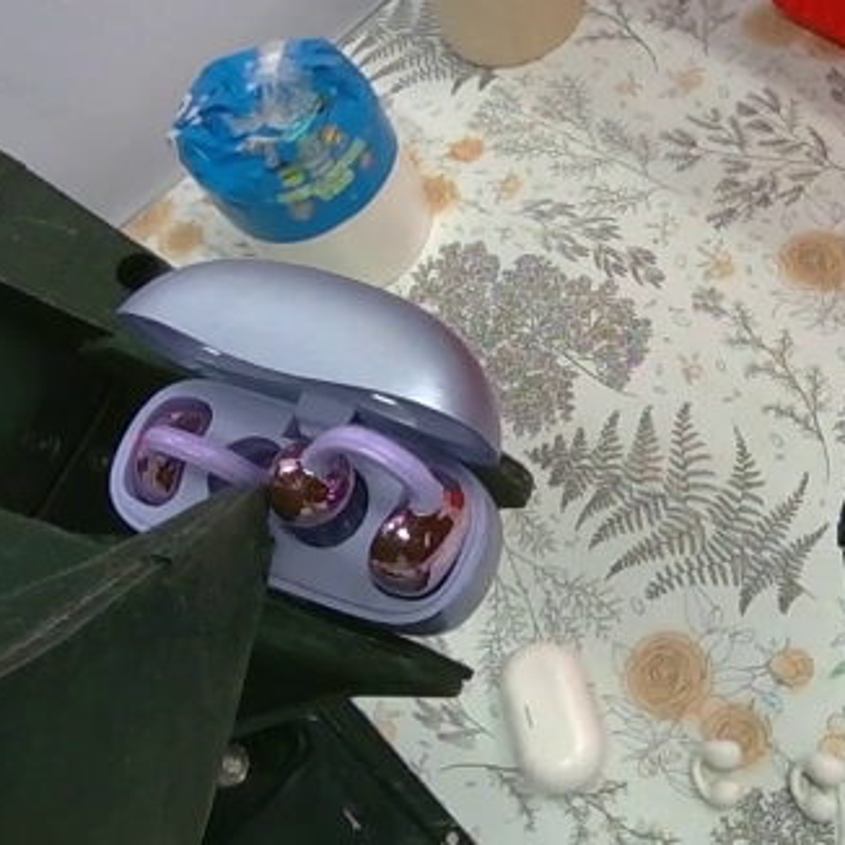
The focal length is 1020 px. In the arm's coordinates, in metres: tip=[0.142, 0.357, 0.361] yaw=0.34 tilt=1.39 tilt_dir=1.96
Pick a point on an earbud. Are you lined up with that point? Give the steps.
Earbud: pixel (418, 543)
Spot straight below the gripper: (739, 807)
Gap right in the image ≈ -0.021 m
Gap up in the image ≈ -0.004 m
Image right, in the arm's axes = (cos(yaw), sin(yaw)) = (cos(0.34), sin(0.34)) = (0.943, 0.333)
Image up, in the arm's axes = (-sin(yaw), cos(yaw)) = (-0.333, 0.943)
Move = gap right * image right + gap up * image up = -0.021 * (0.943, 0.333) + (-0.004) * (-0.333, 0.943) = (-0.018, -0.011) m
Goal = tip + move = (0.142, 0.357) + (-0.018, -0.011) = (0.124, 0.346) m
Length of the move = sqrt((-0.018)^2 + (-0.011)^2) = 0.021 m
Lined up (within 0.02 m)? 0.021 >= 0.02, so no
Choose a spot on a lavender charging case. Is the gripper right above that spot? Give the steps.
Lavender charging case: pixel (286, 343)
Spot straight below the gripper: (739, 807)
Gap right in the image ≈ -0.033 m
Gap up in the image ≈ 0.017 m
Image right, in the arm's axes = (cos(yaw), sin(yaw)) = (cos(0.34), sin(0.34)) = (0.943, 0.333)
Image up, in the arm's axes = (-sin(yaw), cos(yaw)) = (-0.333, 0.943)
Move = gap right * image right + gap up * image up = -0.033 * (0.943, 0.333) + 0.017 * (-0.333, 0.943) = (-0.037, 0.005) m
Goal = tip + move = (0.142, 0.357) + (-0.037, 0.005) = (0.105, 0.362) m
Length of the move = sqrt((-0.037)^2 + 0.005^2) = 0.037 m
Lined up (within 0.02 m)? 0.037 >= 0.02, so no
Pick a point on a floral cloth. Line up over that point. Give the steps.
Floral cloth: pixel (747, 276)
Spot straight below the gripper: (739, 807)
Gap right in the image ≈ 0.024 m
Gap up in the image ≈ 0.273 m
Image right, in the arm's axes = (cos(yaw), sin(yaw)) = (cos(0.34), sin(0.34)) = (0.943, 0.333)
Image up, in the arm's axes = (-sin(yaw), cos(yaw)) = (-0.333, 0.943)
Move = gap right * image right + gap up * image up = 0.024 * (0.943, 0.333) + 0.273 * (-0.333, 0.943) = (-0.068, 0.265) m
Goal = tip + move = (0.142, 0.357) + (-0.068, 0.265) = (0.074, 0.622) m
Length of the move = sqrt((-0.068)^2 + 0.265^2) = 0.274 m
Already lined up (within 0.02 m)? 0.274 >= 0.02, so no
